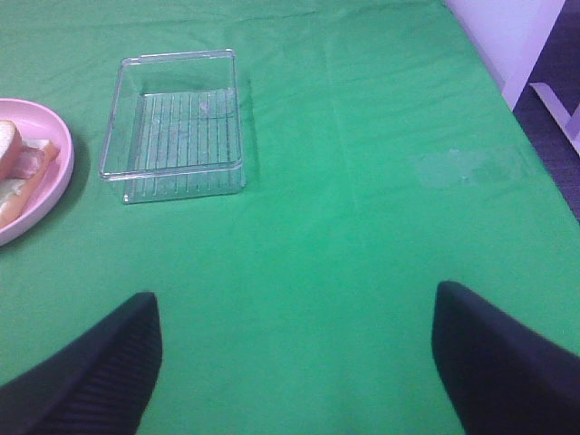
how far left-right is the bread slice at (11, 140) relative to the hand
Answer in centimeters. left 25.7
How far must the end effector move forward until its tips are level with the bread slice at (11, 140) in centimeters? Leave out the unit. 33.1
